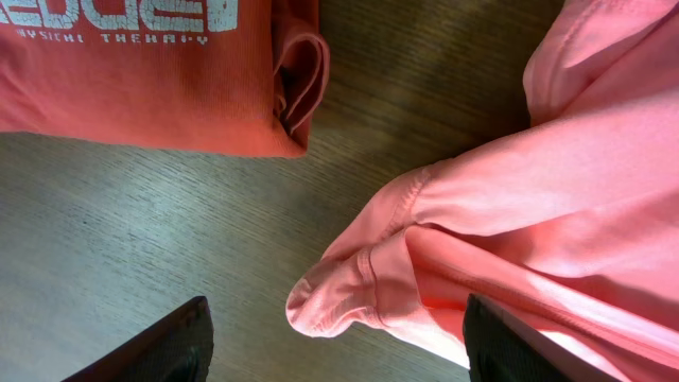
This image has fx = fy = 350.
Operator: What side-to-side motion aligns the claw with the pink fabric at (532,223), in cm?
Robot: right 7.4
Operator: By how much should the gripper move forward to bring its tips level with the pink fabric, in cm?
Robot: 4.1
Operator: In the eye-in-hand camera, how far vertically is the pink fabric from the gripper's approach line, in cm?
Robot: up 0.4
